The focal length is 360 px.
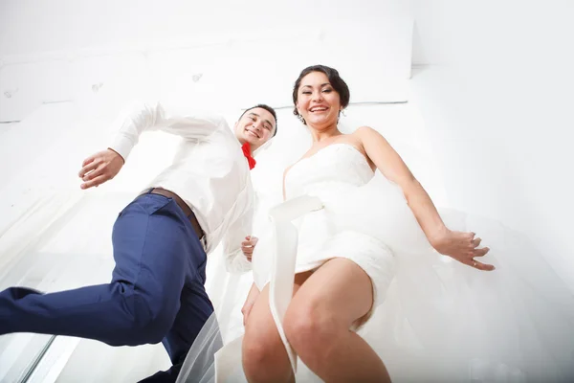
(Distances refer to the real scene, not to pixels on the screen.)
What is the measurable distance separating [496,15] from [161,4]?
170 centimetres

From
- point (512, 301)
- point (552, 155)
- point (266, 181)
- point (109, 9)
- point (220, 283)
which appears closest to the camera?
point (512, 301)

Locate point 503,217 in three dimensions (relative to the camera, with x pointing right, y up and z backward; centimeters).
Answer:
(69, -8, -117)

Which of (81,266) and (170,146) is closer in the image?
(81,266)

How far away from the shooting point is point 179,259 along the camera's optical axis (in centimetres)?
92

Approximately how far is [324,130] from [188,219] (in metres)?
0.60

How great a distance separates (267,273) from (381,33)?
1.74m

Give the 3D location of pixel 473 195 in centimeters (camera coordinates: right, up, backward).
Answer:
(68, -2, -133)

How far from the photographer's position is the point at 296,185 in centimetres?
116

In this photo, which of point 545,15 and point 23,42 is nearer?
point 545,15

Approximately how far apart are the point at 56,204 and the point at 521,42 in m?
1.96

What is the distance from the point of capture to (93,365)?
110 cm

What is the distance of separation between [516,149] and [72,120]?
238 cm

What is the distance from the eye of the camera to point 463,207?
51.1 inches

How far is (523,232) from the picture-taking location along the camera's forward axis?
109 centimetres

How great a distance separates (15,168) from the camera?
190cm

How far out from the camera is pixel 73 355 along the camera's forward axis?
3.67 ft

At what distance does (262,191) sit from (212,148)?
45cm

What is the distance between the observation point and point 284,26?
7.21ft

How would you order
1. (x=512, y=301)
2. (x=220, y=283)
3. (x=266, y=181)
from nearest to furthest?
(x=512, y=301) → (x=220, y=283) → (x=266, y=181)

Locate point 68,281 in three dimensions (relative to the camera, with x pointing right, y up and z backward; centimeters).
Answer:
(-79, -32, -131)

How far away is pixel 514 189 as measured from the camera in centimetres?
122

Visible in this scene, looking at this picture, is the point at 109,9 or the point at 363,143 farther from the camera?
the point at 109,9
